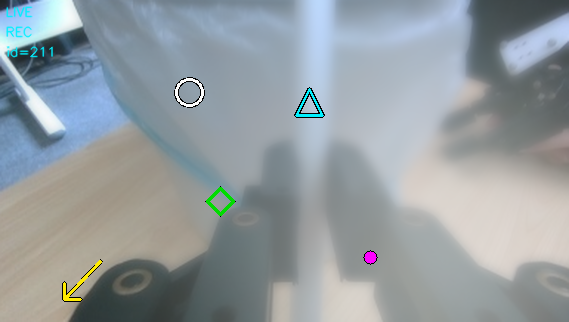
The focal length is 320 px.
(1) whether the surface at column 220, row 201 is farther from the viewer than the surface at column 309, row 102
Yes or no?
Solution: Yes.
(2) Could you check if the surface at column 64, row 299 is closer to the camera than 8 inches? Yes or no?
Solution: No.
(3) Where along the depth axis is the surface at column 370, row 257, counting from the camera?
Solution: I'd say 3 inches.
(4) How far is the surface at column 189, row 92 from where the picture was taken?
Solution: Roughly 6 inches.
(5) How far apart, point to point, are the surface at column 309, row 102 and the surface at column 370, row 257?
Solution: I get 2 inches.
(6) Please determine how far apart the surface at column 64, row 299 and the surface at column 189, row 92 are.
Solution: About 10 inches.
